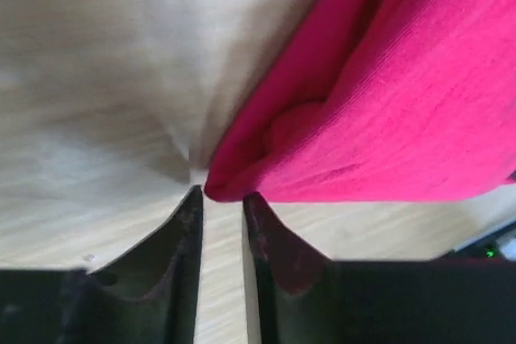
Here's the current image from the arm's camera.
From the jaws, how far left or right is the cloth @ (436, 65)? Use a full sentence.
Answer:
With respect to the gripper tips, the lateral displacement of the cloth @ (436, 65) is 6.9 cm to the right.
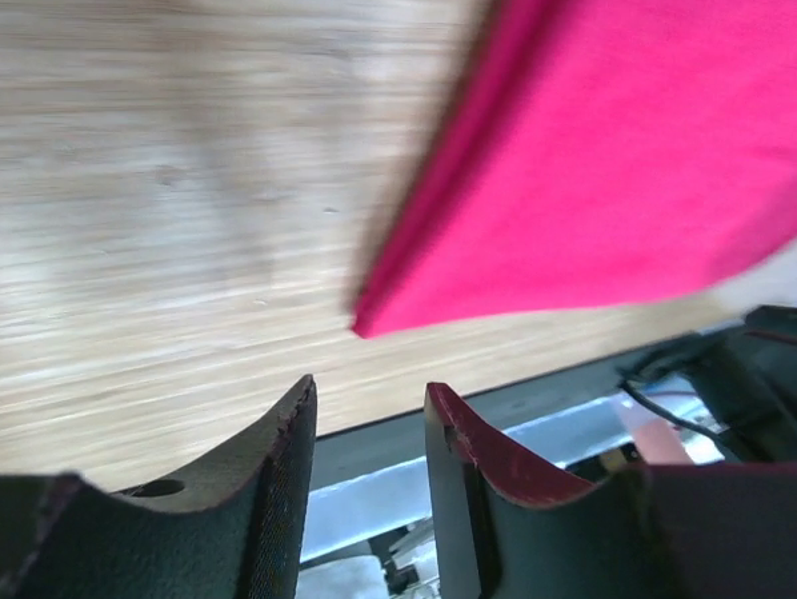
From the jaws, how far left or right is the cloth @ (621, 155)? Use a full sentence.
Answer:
With respect to the gripper tips, the lateral displacement of the cloth @ (621, 155) is 7.5 cm to the right.
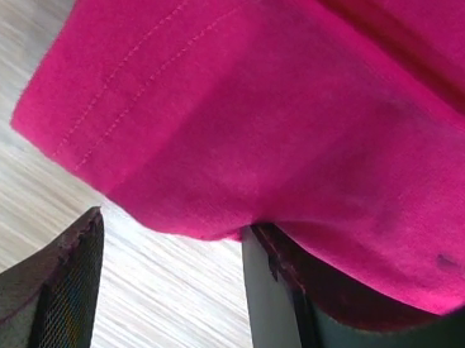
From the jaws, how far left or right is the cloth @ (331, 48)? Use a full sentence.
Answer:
With respect to the gripper tips, the lateral displacement of the cloth @ (331, 48) is 3.0 cm to the right.
